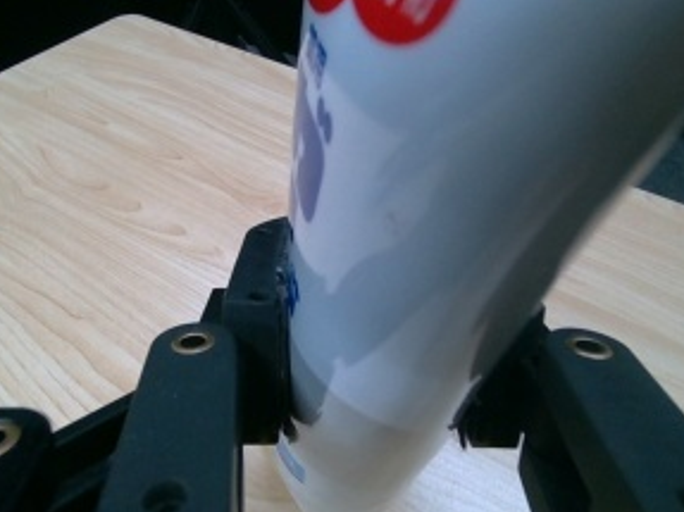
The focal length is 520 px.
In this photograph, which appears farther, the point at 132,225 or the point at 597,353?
the point at 132,225

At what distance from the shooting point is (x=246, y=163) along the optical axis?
0.438m

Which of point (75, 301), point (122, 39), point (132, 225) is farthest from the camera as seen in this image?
point (122, 39)

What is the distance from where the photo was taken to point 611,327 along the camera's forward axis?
0.331m

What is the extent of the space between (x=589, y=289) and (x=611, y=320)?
0.025 m

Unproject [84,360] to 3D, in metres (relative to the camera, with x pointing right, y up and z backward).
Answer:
(-0.158, -0.064, -0.311)

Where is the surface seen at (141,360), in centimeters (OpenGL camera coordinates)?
(-12.2, -6.4, -31.1)

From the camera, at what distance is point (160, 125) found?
474 mm

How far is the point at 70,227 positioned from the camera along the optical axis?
0.385 metres

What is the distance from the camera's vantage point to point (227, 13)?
1.453m

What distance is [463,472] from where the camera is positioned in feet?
0.887

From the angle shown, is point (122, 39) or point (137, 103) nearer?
point (137, 103)

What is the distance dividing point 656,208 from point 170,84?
1.491 feet

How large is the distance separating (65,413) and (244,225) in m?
0.172

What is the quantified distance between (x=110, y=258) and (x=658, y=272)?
38.1cm

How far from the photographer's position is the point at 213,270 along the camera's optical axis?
0.358 metres

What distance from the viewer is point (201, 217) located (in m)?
0.392
